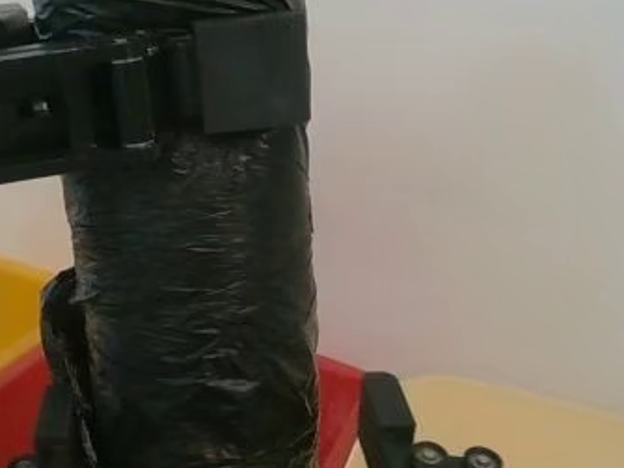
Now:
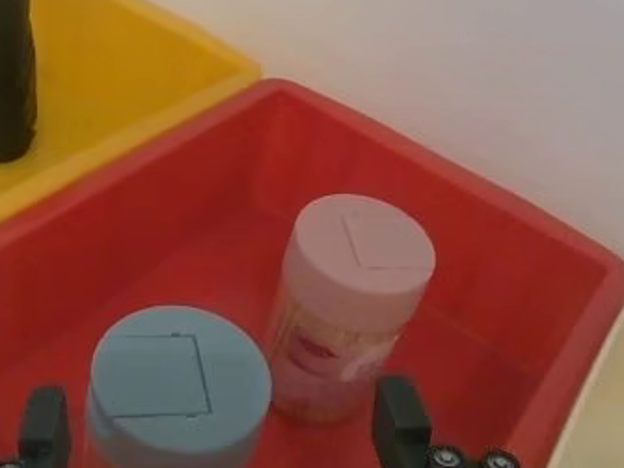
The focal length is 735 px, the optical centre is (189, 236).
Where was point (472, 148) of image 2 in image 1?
hidden
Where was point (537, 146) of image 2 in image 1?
[316, 314]
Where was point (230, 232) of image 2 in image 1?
hidden
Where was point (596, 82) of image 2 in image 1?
[340, 262]
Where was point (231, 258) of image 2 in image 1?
hidden
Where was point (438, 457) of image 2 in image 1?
on the gripper
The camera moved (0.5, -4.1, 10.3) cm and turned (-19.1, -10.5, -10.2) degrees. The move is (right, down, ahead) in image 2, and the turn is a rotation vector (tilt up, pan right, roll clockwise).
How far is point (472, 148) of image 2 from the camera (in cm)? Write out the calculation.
Match in image 1: hidden, so can't triangulate
Estimated depth ~ 38.6 cm
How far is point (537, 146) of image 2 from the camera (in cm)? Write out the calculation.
Match in image 1: (316, 314)
Lens distortion: small
With the camera's turn undone = (316, 314) rotated by (19.1, 10.5, 10.2) degrees = (470, 100)
Parallax in x = 470 - 537 = -67 px
Pixels from centre = 470 - 189 = 281 px
Depth = (focal length * move right - pixels from centre * move ahead) / parallax = (735 * 0.5 - 281 * 10.3) / (-67) = (367.5 - 2894.3) / (-67) = -2526.8 / (-67) = 37.7 cm
